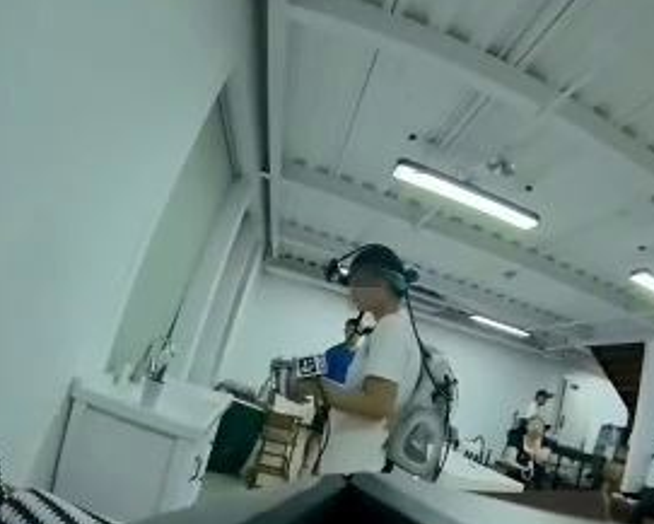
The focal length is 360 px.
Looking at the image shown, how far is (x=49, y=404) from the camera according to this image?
0.934m

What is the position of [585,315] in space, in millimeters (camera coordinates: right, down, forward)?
(3105, 593, 3801)

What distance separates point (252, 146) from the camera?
105.48 inches

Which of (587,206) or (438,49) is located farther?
(587,206)

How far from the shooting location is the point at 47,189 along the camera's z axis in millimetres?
761

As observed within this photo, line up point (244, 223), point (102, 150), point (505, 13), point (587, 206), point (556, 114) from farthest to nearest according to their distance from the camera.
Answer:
point (244, 223) > point (587, 206) > point (556, 114) > point (505, 13) > point (102, 150)

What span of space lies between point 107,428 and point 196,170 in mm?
1637

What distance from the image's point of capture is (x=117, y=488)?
3.257 ft

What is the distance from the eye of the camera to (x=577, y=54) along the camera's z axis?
1.423m

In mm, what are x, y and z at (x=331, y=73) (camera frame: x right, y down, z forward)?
(26, -1162, 2138)

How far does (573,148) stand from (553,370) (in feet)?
10.096

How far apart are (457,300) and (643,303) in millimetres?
2177

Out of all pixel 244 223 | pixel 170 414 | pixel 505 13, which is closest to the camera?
pixel 170 414

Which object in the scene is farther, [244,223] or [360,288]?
[244,223]

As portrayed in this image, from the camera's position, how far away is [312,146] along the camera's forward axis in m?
2.938

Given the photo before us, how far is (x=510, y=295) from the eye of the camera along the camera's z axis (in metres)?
4.087

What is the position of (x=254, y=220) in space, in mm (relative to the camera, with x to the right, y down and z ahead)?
(-770, -441, 3860)

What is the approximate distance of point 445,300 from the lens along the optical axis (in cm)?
409.1

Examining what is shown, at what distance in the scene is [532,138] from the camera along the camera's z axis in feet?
6.743

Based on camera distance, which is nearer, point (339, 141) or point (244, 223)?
point (339, 141)

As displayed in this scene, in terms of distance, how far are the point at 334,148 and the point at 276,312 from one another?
197.8 cm

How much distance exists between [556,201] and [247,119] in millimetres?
2319

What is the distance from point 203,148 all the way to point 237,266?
5.675ft
